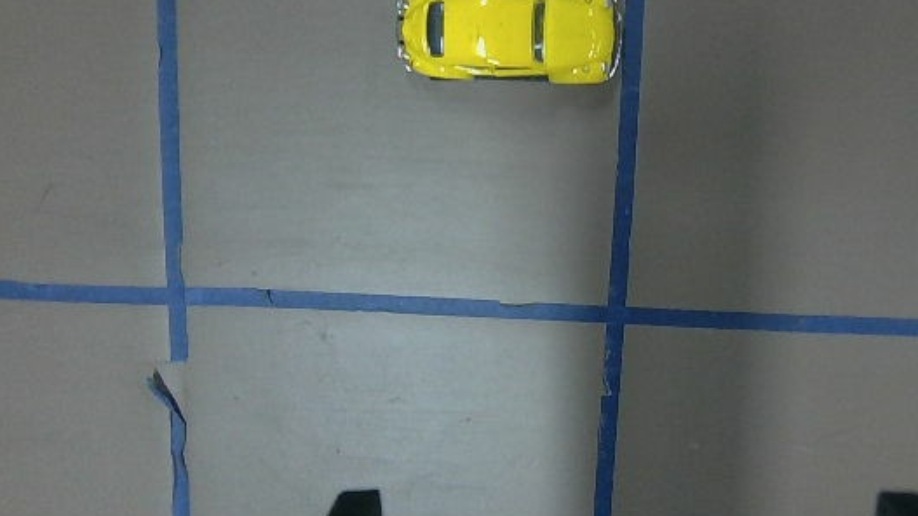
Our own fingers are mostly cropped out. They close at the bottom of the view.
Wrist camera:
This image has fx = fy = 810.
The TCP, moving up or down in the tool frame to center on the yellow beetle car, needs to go 12.4 cm up.
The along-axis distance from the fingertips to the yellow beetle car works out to 23.9 cm.
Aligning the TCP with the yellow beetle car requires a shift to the left.
